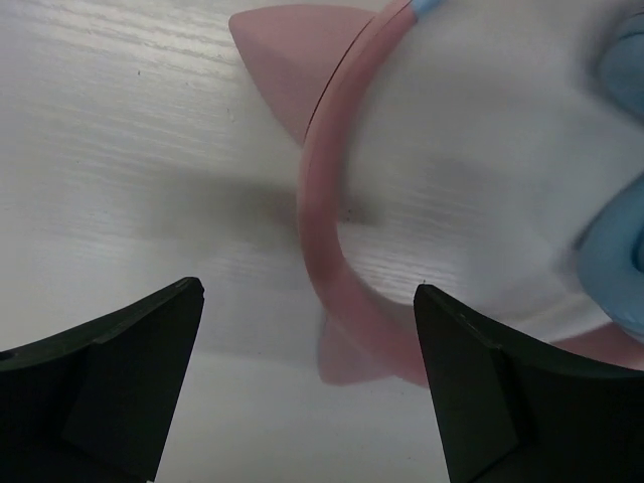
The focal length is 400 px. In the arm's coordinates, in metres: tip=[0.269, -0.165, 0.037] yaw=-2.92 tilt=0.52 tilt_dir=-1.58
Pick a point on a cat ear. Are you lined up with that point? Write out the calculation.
Cat ear: pixel (294, 45)
Going straight down, the gripper lands at: (300, 260)
Offset right in the image ≈ 0.000 m
Offset up in the image ≈ 0.086 m
Image right, in the arm's axes = (cos(yaw), sin(yaw)) = (cos(-2.92), sin(-2.92)) = (-0.976, -0.220)
Image up, in the arm's axes = (-sin(yaw), cos(yaw)) = (0.220, -0.976)
Move = offset right · image right + offset up · image up = 0.000 · (-0.976, -0.220) + 0.086 · (0.220, -0.976) = (0.019, -0.084) m
New position = tip + move = (0.269, -0.165) + (0.019, -0.084) = (0.288, -0.249) m
Length of the move = √(0.019² + (-0.084)²) = 0.086 m
Lined up (within 0.02 m)? 0.086 ≥ 0.02, so no
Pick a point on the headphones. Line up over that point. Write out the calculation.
Headphones: pixel (312, 57)
Going straight down, the gripper lands at: (300, 260)
Offset right in the image ≈ 0.006 m
Offset up in the image ≈ 0.083 m
Image right, in the arm's axes = (cos(yaw), sin(yaw)) = (cos(-2.92), sin(-2.92)) = (-0.976, -0.220)
Image up, in the arm's axes = (-sin(yaw), cos(yaw)) = (0.220, -0.976)
Move = offset right · image right + offset up · image up = 0.006 · (-0.976, -0.220) + 0.083 · (0.220, -0.976) = (0.012, -0.082) m
New position = tip + move = (0.269, -0.165) + (0.012, -0.082) = (0.281, -0.247) m
Length of the move = √(0.012² + (-0.082)²) = 0.083 m
Lined up before moving (within 0.02 m)? 0.083 ≥ 0.02, so no
